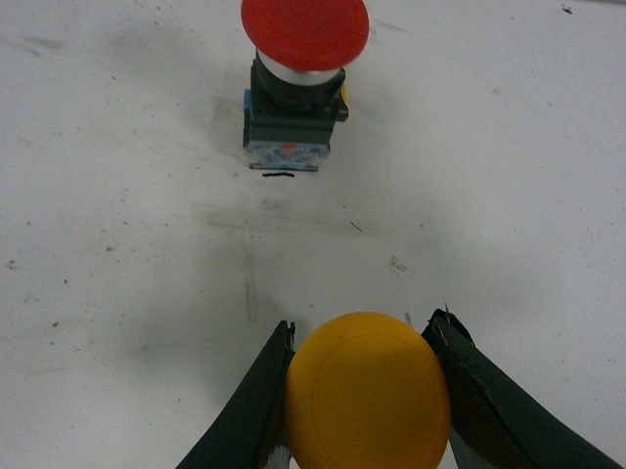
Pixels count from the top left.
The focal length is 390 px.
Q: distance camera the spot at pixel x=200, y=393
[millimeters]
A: 149 mm
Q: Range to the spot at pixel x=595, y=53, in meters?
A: 0.243 m
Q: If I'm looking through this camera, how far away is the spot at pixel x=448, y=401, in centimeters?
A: 8.2 cm
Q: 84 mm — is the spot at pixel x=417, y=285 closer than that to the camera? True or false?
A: false
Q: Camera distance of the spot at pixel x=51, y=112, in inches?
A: 6.8 in
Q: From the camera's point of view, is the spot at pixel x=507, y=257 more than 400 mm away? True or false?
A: false
